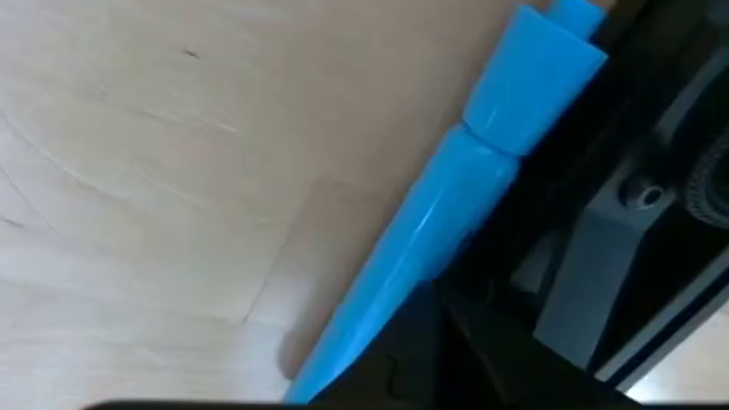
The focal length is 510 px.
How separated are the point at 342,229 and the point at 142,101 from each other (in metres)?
0.056

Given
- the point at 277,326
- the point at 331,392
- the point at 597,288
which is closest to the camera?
the point at 331,392

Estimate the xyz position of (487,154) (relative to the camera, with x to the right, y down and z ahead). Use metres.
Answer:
(0.027, -0.011, 0.108)

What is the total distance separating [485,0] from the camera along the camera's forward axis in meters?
0.104

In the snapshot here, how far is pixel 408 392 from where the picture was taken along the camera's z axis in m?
0.059

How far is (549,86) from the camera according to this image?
0.326 feet

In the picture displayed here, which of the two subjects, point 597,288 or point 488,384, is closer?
point 488,384

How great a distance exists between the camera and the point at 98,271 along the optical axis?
127 millimetres

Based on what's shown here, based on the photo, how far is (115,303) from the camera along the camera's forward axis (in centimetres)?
13.4

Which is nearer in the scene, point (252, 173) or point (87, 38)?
point (87, 38)

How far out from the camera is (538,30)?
0.096 meters

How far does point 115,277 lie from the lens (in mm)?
129

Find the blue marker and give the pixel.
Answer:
[484,180]

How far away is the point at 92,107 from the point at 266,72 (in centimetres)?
3.6

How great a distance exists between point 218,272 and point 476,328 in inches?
3.09

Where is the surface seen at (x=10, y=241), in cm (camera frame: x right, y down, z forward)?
(-8.2, 0.8, 11.8)

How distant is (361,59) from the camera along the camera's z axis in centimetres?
10.7
